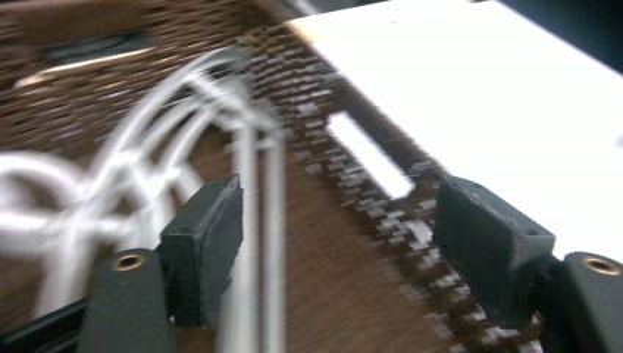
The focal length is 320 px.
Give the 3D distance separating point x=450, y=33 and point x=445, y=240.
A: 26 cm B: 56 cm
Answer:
B
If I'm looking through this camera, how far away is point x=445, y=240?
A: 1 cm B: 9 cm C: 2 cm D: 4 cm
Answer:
B
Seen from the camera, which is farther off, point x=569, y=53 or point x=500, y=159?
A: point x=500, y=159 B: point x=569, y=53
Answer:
B
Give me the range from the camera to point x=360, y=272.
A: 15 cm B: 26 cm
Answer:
B
